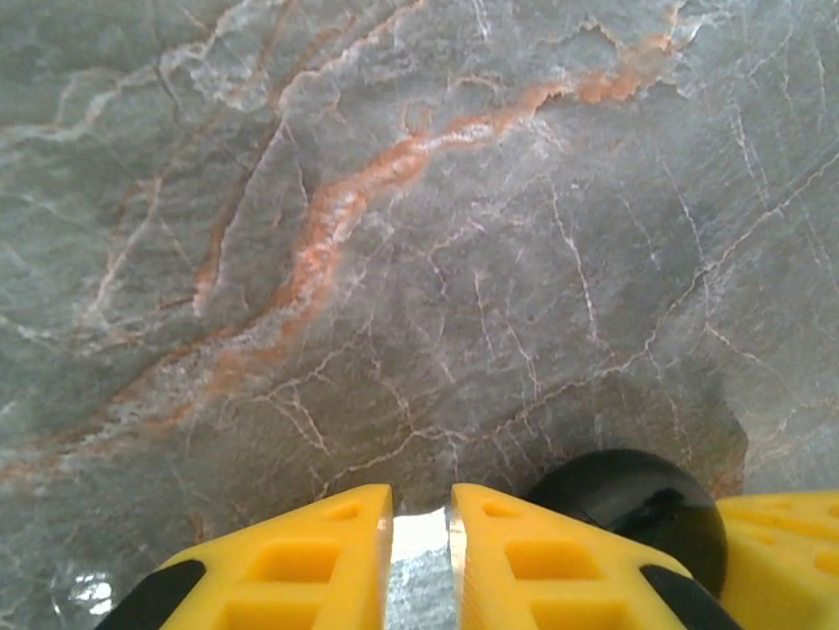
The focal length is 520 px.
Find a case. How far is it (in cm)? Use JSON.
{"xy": [632, 509], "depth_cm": 9.1}
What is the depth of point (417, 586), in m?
0.100
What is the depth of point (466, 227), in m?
0.088
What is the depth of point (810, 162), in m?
0.113
